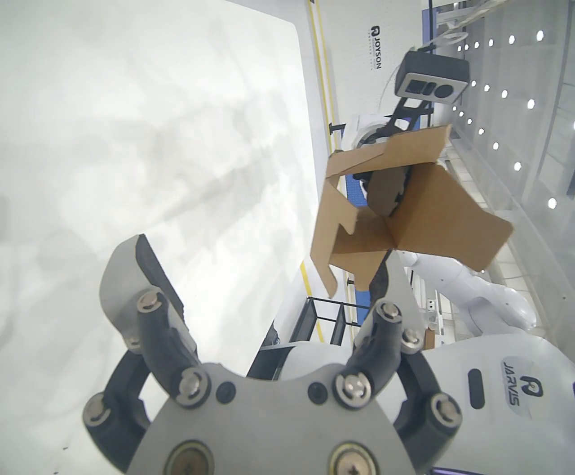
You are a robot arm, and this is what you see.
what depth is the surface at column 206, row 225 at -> 312 millimeters
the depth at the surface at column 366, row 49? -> 2225 millimeters
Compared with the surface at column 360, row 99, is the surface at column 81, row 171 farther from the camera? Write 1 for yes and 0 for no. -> 0
